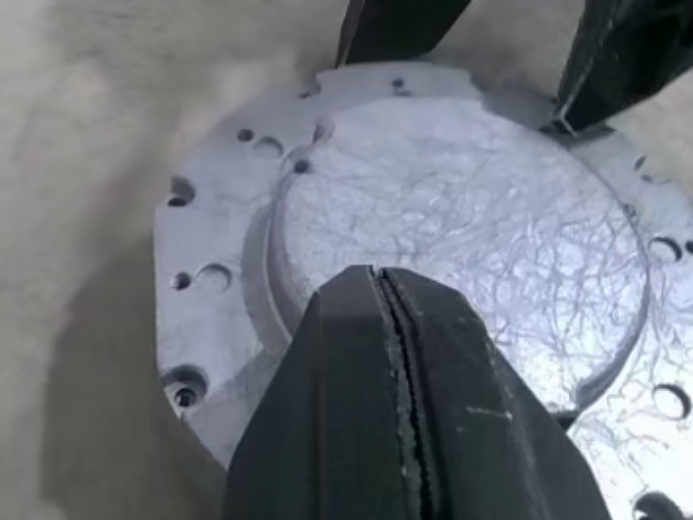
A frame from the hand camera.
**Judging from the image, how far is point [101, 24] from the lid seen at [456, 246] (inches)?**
about 5.1 in

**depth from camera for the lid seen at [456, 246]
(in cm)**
about 11.8 cm

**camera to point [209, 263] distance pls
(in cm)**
about 11.5 cm

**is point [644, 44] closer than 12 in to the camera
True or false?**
true

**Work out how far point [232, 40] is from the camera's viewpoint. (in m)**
about 0.202 m

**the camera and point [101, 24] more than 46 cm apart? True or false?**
false

